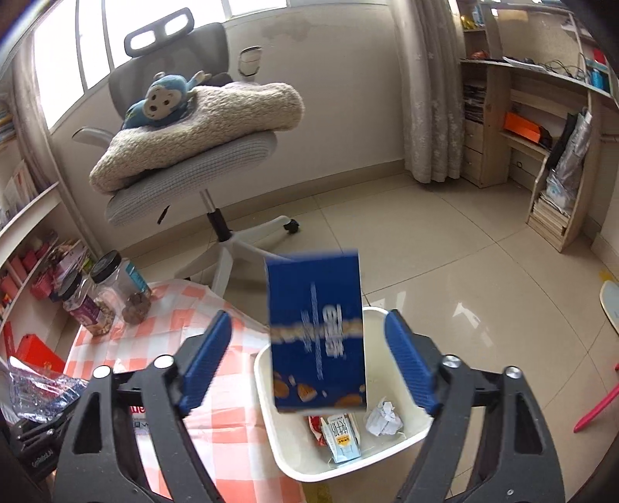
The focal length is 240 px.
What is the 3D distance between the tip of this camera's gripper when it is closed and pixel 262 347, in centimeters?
28.8

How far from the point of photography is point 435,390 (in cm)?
6.0

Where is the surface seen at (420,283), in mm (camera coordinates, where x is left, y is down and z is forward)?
(-354, 98, 698)

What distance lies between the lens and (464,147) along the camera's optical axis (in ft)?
3.330

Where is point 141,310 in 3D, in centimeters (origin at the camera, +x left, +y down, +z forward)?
(39.2, 13.5, 44.1)

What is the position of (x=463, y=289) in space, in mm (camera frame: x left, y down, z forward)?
(-487, 115, 637)

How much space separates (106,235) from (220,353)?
5.344ft

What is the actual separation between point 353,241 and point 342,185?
1.656 ft

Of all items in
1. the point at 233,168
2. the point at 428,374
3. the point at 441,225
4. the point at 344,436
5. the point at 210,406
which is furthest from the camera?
the point at 441,225

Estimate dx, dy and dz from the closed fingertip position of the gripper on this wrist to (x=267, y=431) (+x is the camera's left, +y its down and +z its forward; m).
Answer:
(0.055, 0.192, 0.111)

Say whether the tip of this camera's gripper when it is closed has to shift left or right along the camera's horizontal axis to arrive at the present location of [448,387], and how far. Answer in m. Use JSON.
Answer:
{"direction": "right", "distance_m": 0.044}

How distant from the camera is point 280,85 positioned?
1.471 feet

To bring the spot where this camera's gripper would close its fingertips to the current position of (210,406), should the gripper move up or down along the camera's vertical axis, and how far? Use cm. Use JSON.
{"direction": "down", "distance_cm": 19.2}

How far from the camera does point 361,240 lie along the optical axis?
92.3 cm

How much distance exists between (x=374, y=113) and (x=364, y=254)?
0.801m

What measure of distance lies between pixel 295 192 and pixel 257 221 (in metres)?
0.266

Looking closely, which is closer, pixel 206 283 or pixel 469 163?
pixel 206 283

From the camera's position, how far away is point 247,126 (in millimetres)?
448

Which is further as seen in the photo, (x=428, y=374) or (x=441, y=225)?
(x=441, y=225)

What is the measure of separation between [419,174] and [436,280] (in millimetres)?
652

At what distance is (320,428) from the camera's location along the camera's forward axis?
36.7 cm

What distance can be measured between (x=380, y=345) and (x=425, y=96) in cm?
104.0

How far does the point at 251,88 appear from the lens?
44.9 cm

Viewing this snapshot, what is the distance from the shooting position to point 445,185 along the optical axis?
1.123 metres

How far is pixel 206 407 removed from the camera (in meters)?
0.277

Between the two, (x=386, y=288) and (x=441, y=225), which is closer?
(x=386, y=288)

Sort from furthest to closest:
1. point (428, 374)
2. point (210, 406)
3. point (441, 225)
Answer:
point (441, 225) > point (210, 406) > point (428, 374)
